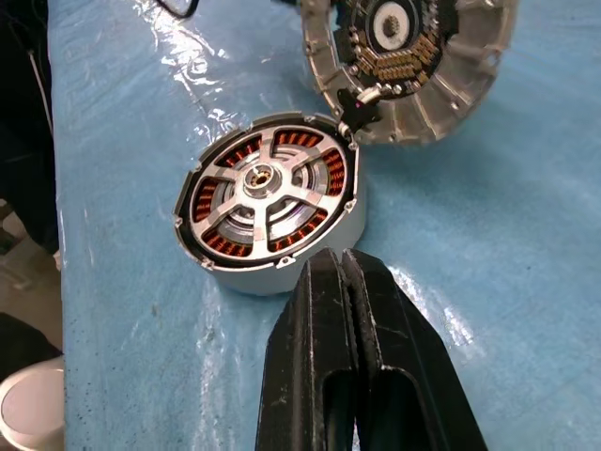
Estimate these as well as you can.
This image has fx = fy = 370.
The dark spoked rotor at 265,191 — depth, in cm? 17.4 cm.
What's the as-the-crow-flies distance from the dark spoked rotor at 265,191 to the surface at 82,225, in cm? 16.4 cm.
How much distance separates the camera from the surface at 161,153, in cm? 28.2 cm.
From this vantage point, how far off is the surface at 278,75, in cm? 29.1 cm.
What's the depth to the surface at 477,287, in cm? 15.2 cm.
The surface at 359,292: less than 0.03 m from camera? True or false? False.
